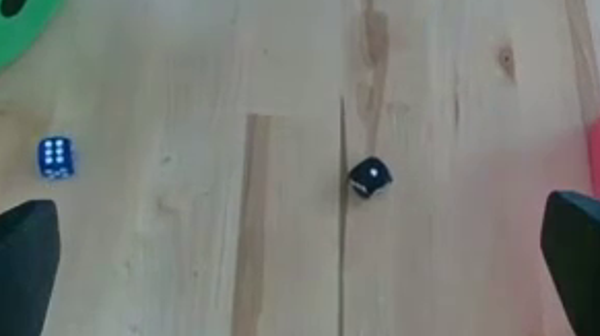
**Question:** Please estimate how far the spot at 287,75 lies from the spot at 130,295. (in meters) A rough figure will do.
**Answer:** 0.12 meters

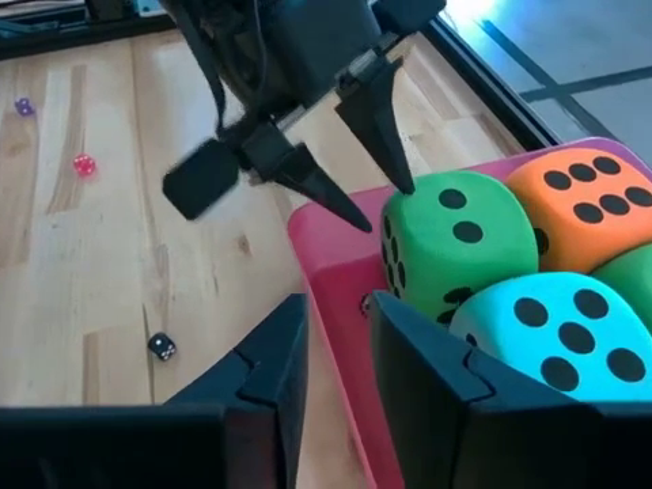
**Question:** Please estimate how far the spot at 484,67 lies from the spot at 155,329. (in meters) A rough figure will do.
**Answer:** 0.41 meters

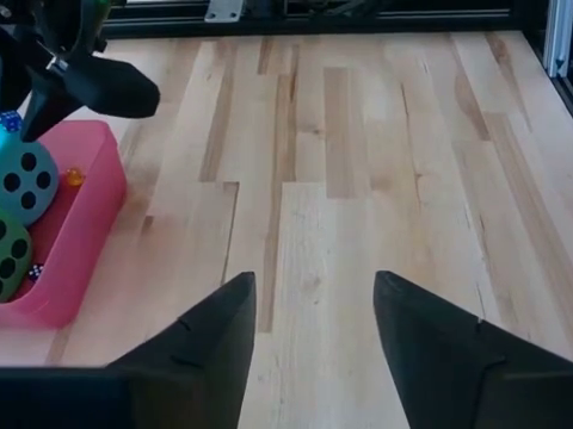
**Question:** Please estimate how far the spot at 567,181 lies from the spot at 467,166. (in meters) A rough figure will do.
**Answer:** 0.09 meters

